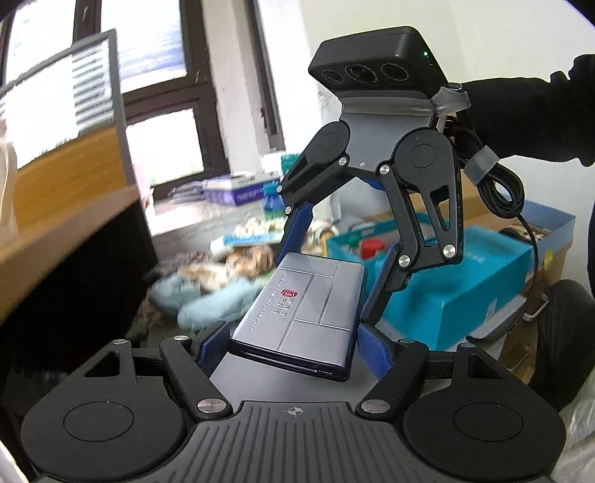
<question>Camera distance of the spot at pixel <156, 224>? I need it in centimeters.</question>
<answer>Maybe 61.6 centimeters.</answer>
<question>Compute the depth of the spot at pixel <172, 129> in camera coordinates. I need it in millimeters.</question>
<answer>1253 millimeters from the camera.</answer>
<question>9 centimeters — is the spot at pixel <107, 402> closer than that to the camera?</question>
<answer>yes</answer>
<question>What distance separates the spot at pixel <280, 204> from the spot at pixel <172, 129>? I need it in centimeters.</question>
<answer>That's roughly 113.7 centimeters.</answer>
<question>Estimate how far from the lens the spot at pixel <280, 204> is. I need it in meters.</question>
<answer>0.505 meters, roughly.</answer>
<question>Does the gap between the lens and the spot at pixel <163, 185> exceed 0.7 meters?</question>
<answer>yes</answer>
